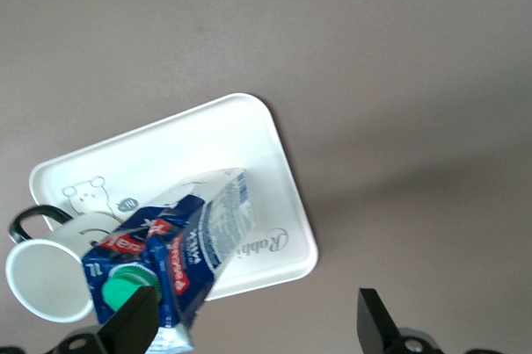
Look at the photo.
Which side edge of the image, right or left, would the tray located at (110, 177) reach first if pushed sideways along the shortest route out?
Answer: left
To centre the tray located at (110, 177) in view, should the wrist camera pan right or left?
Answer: left
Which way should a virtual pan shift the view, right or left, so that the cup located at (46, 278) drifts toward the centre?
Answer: left
